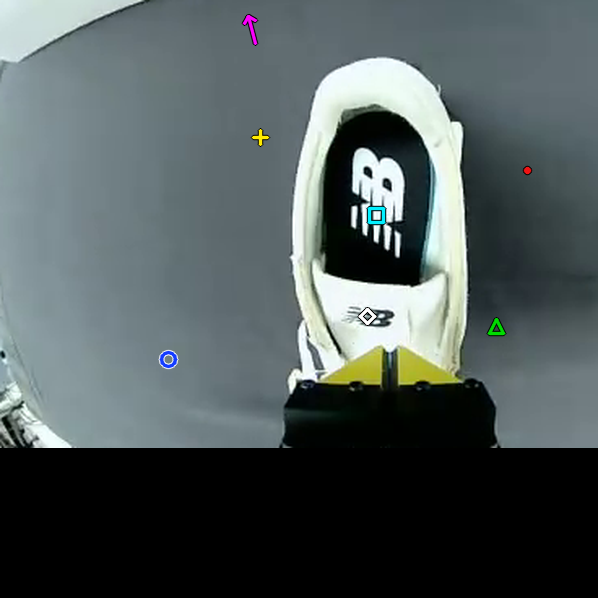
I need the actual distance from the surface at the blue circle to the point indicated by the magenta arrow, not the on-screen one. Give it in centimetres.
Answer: around 30.7 cm
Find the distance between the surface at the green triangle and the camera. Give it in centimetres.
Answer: around 20.9 cm
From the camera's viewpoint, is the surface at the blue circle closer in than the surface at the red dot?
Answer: no
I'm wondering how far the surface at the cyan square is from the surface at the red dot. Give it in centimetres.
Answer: around 11.1 cm
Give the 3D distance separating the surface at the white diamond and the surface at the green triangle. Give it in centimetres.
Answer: around 14.5 cm
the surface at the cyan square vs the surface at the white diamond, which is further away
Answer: the surface at the cyan square
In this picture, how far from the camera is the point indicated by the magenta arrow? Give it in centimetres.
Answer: around 22.7 cm
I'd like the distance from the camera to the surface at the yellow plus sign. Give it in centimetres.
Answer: around 23.8 cm
